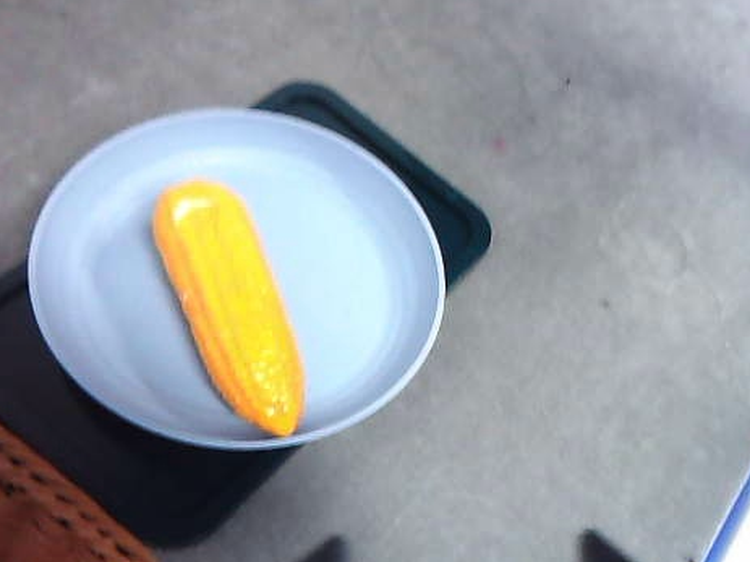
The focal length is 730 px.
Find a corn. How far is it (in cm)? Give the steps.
Pixel: (229, 327)
Endpoints: (189, 326), (280, 292)
Size in the image = √((280 − 189)² + (326 − 292)²) = 97 px
True size ≈ 4.7 cm
Depth = focal length × true size ÷ size in the image = 730 × 4.7 ÷ 97 = 35.4 cm
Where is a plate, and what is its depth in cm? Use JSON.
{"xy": [99, 334], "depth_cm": 36.1}
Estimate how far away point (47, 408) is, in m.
0.347
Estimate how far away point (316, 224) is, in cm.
43.2
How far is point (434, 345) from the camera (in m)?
0.425
